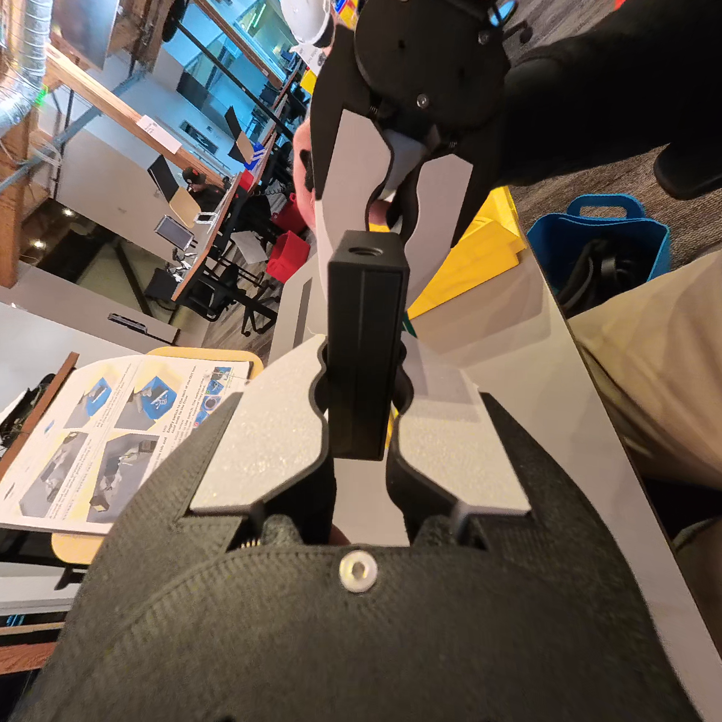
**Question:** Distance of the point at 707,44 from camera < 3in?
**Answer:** No

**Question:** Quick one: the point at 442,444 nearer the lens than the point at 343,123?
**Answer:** Yes

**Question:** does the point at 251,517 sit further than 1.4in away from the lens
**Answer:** Yes

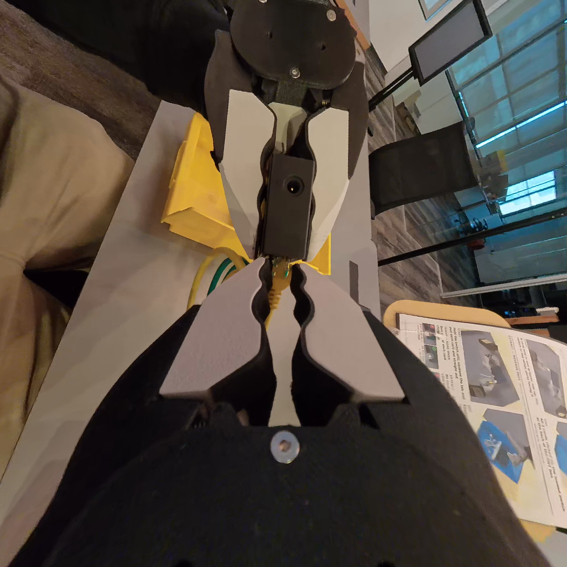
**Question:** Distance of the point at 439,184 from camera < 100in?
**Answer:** Yes

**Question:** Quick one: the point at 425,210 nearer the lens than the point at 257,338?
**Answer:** No

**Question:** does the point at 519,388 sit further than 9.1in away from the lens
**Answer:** Yes

